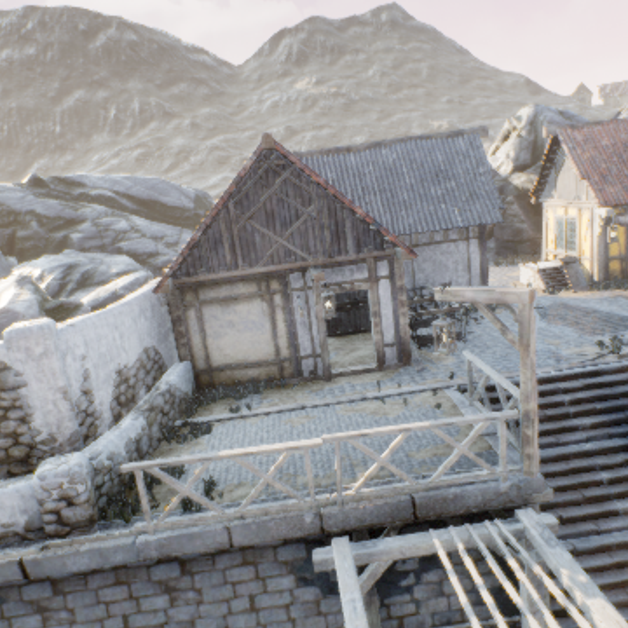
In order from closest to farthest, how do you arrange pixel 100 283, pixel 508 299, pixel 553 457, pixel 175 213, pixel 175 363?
1. pixel 508 299
2. pixel 553 457
3. pixel 175 363
4. pixel 100 283
5. pixel 175 213

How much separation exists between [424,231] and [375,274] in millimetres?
5147

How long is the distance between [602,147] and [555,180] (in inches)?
83.9

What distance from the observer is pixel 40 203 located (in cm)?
2882

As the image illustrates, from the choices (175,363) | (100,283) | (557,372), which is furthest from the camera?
(100,283)

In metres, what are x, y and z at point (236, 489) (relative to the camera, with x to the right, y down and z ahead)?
(-1.34, 3.02, 9.46)

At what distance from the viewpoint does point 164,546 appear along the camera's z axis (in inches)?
329

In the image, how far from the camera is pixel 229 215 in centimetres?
1317

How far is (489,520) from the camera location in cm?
886

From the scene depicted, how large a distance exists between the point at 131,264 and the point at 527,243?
62.1 feet

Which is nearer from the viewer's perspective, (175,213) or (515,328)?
(515,328)

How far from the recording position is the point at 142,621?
8.62 m

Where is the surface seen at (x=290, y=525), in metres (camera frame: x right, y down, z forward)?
(-0.37, 3.26, 8.45)

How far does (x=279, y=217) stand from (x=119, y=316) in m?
4.33

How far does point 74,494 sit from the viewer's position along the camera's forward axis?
8.37 m

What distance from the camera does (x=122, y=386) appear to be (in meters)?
11.4

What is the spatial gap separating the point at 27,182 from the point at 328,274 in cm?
2372

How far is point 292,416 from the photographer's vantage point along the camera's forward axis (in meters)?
12.3

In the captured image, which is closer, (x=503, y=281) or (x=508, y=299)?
(x=508, y=299)

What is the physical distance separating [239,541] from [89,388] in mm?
4016

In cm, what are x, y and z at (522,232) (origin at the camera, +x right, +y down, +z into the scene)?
(1039, -400, 2811)

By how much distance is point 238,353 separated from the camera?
1414 cm

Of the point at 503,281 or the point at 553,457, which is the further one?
the point at 503,281
